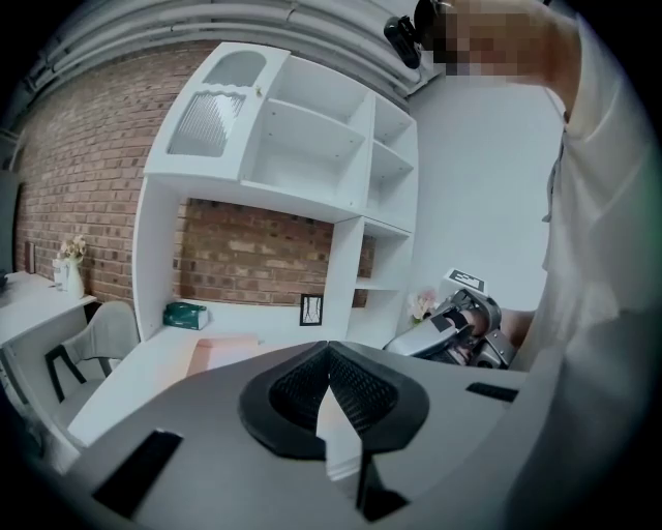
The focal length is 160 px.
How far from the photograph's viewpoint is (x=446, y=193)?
0.81 metres

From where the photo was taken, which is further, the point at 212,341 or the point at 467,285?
the point at 212,341

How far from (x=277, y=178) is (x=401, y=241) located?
63.5 centimetres

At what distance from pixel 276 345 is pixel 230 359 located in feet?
0.57

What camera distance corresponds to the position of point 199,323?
1.510 ft

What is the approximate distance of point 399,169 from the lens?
0.66 m

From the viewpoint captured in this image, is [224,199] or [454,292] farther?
[224,199]

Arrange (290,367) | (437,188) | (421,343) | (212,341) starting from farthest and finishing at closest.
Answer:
(437,188), (212,341), (421,343), (290,367)

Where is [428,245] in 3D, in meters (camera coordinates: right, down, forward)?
(0.663, -0.129, 0.923)

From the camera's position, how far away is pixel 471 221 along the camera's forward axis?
0.68 m

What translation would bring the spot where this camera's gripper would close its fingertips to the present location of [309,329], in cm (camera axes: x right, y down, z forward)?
(-9.7, 25.5, 60.3)

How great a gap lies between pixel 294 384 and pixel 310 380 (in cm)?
1.6

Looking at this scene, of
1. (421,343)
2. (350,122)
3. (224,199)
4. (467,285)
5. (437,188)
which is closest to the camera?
(421,343)

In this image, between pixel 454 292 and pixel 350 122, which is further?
pixel 350 122

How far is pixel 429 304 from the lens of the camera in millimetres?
403

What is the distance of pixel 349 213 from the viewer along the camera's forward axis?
21.16 inches

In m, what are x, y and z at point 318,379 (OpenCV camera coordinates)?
(-0.007, 0.073, 0.087)

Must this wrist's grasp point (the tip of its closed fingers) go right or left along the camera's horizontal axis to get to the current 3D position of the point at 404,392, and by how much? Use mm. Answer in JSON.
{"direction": "right", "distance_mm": 22}

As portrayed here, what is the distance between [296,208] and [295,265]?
302 millimetres

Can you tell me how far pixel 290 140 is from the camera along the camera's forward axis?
56.8 cm

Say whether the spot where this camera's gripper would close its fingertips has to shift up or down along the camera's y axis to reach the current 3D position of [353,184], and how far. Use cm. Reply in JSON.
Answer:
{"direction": "up", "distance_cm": 37.8}

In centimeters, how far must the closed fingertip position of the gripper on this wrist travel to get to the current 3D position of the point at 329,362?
2.0

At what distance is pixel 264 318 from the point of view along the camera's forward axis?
65.5 centimetres

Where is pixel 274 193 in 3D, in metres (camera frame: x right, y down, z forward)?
(-0.157, -0.212, 0.420)

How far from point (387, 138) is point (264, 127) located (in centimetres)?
72.3

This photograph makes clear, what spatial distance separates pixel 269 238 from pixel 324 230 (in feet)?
0.93

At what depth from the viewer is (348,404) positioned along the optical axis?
79 millimetres
